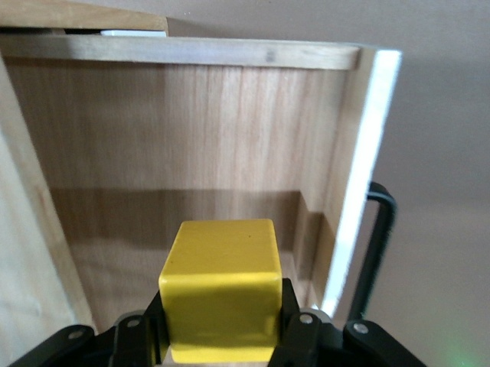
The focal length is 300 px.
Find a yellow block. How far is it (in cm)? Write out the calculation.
Position in the image: (220, 282)
Edge pixels: (161, 293), (281, 290)
Span in pixels = sqrt((281 - 161)**2 + (293 - 290)**2) = 120 px
True span ~ 5.1 cm
Distance = focal length * true span / span in pixels = 300 * 5.1 / 120 = 12.8 cm
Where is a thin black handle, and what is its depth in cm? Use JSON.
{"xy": [378, 194], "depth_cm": 15.9}
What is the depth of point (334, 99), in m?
0.132
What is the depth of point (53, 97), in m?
0.140
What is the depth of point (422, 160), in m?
0.316
